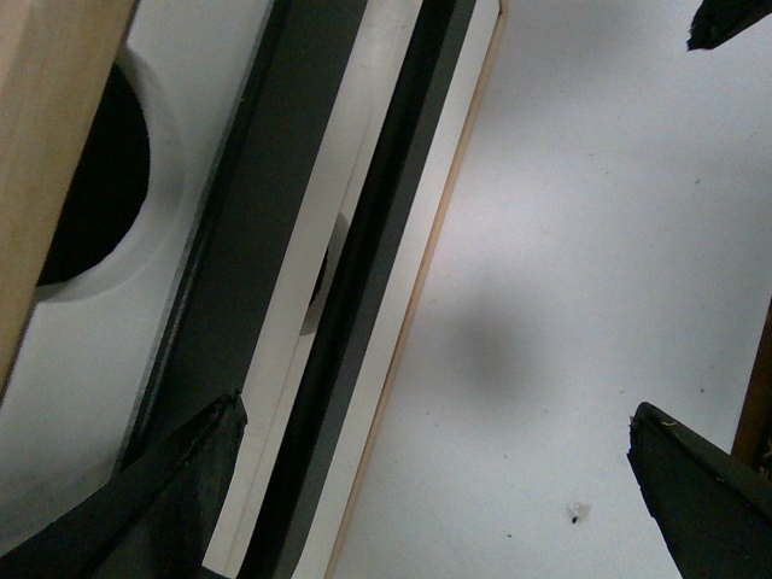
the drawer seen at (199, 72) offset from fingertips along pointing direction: 1.6 cm
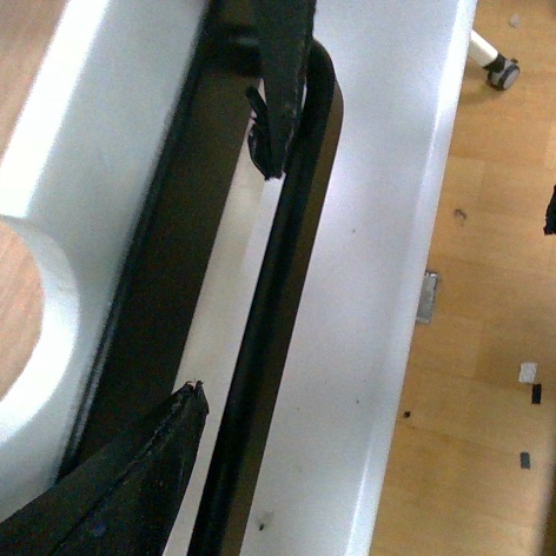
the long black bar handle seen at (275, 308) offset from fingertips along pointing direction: 0.6 cm
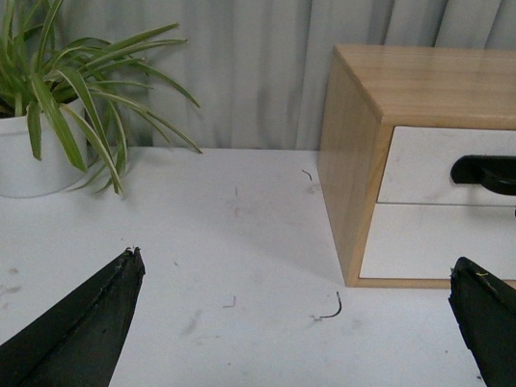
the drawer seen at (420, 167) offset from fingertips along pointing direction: 22.4 cm
